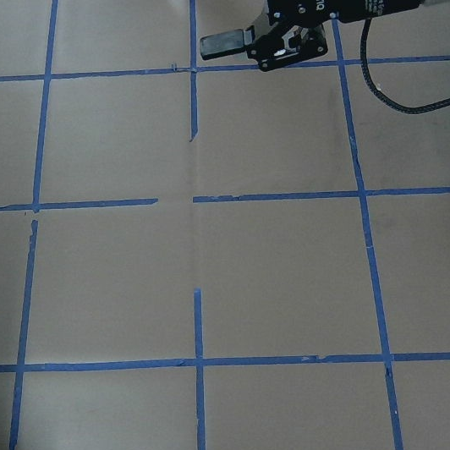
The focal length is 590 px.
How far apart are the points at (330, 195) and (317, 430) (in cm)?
32.7
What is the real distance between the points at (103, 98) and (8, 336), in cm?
40.4
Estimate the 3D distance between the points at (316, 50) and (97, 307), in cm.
48.7
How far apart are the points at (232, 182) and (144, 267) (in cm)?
18.8
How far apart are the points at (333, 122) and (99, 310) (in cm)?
46.1
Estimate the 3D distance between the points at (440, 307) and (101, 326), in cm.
46.1
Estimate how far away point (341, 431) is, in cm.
74.0
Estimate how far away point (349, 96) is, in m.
0.945
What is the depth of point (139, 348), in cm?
79.8
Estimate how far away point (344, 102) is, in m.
0.942
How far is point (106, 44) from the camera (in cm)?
101.6
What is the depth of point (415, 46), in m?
0.979
